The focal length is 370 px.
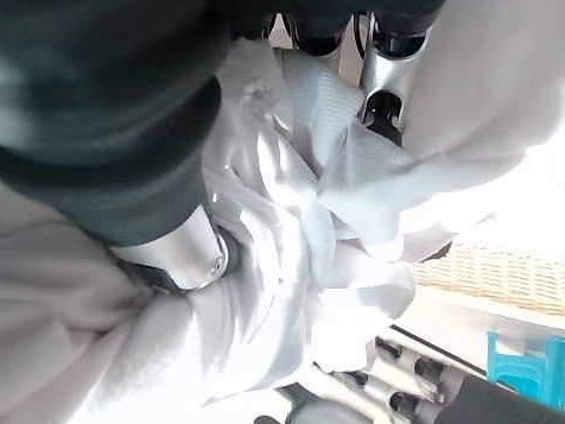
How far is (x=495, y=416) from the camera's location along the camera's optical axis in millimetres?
161

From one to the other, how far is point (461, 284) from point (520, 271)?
6.7 cm

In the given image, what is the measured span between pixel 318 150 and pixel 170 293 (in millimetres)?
55

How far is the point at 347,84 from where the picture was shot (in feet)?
0.341

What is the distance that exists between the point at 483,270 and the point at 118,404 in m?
0.466

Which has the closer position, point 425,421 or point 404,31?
point 404,31

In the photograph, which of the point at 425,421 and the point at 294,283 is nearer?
the point at 294,283

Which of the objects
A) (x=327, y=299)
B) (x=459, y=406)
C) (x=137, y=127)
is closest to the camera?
(x=137, y=127)

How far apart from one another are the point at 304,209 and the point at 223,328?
3.9 cm

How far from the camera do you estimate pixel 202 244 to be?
0.258 feet

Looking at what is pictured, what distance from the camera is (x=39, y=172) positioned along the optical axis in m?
0.062

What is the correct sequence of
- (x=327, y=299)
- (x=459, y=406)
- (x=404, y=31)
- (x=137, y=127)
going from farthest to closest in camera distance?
(x=459, y=406) > (x=327, y=299) > (x=404, y=31) > (x=137, y=127)

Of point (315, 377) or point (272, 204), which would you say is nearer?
point (272, 204)

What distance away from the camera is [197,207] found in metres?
0.075

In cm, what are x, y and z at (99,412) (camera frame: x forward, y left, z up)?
(7.6, 3.9, -4.3)

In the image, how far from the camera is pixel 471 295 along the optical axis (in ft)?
1.450

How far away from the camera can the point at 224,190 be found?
3.68 inches

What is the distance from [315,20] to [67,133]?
0.227 feet

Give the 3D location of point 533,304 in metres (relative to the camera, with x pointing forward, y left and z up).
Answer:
(0.421, -0.274, -0.102)

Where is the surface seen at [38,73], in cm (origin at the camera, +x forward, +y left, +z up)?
(4.7, 3.1, 1.8)

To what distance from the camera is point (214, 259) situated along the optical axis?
3.26 inches

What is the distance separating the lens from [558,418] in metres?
0.149
